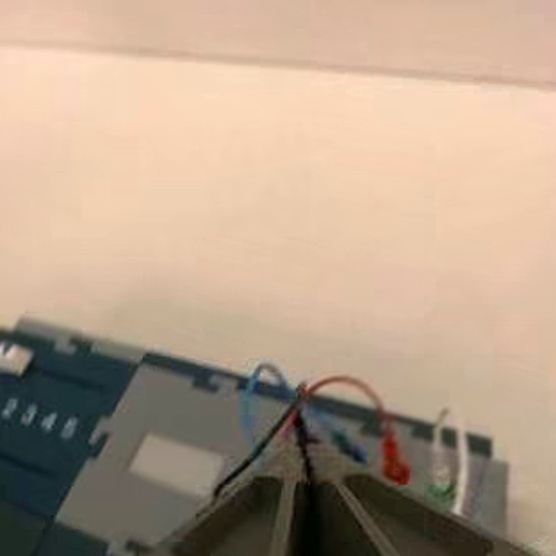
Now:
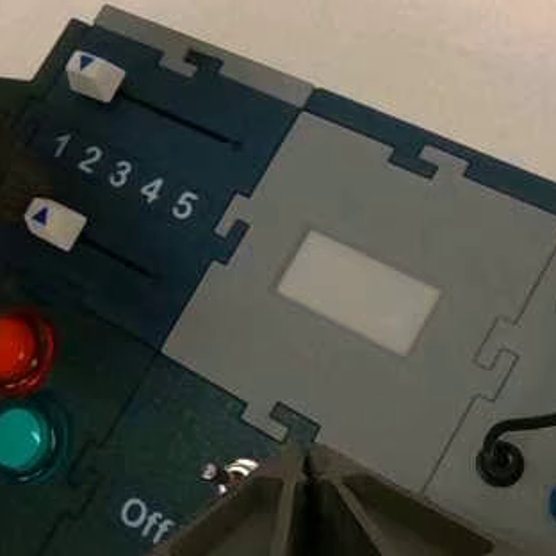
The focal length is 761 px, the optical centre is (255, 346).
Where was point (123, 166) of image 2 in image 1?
[31, 409]
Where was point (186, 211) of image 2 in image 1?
[70, 431]
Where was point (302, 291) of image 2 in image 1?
[143, 468]
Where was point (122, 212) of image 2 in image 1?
[30, 438]
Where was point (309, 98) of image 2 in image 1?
[144, 357]
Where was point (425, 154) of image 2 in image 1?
[212, 379]
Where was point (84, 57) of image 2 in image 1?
[5, 348]
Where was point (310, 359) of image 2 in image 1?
[149, 508]
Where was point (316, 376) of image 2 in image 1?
[152, 518]
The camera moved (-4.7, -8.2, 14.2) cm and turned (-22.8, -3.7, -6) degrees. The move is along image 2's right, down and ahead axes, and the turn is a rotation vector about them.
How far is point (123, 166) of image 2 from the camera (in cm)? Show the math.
In image 1: (31, 409)
Lens distortion: small
Corrected for the turn = (31, 409) rotated by (22.8, 3.7, 6) degrees = (84, 77)
Disparity in y = 77 − 166 = -89 px
Pixels from centre = 77 − 346 = -269 px
Depth = (focal length × move down − pixels from centre × move ahead) / disparity = (761 × (-8.2) − (-269) × 14.2) / (-89) = (-6240.2 − (-3819.8)) / (-89) = -2420.4 / (-89) = 27.2 cm
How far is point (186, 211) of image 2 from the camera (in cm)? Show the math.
In image 1: (70, 431)
Lens distortion: small
Corrected for the turn = (70, 431) rotated by (22.8, 3.7, 6) degrees = (124, 105)
Disparity in y = 105 − 211 = -106 px
Pixels from centre = 105 − 346 = -241 px
Depth = (focal length × move down − pixels from centre × move ahead) / disparity = (761 × (-8.2) − (-241) × 14.2) / (-106) = (-6240.2 − (-3422.2)) / (-106) = -2818 / (-106) = 26.6 cm
